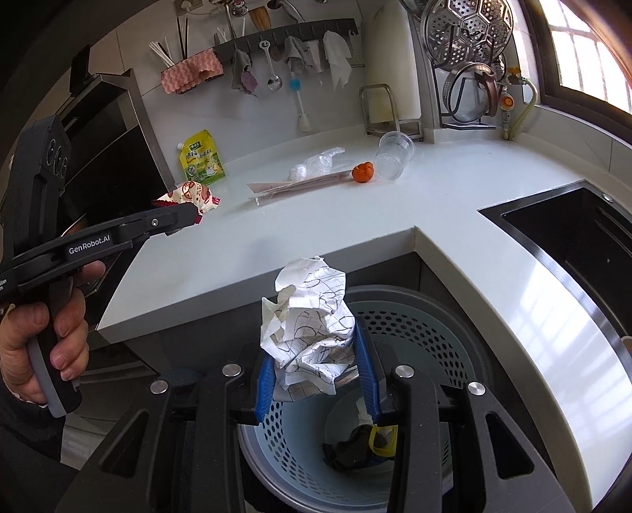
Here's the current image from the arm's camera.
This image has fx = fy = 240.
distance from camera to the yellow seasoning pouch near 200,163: 0.65m
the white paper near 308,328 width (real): 0.04m
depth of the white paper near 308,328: 0.10m
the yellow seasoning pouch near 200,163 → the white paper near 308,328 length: 0.76m
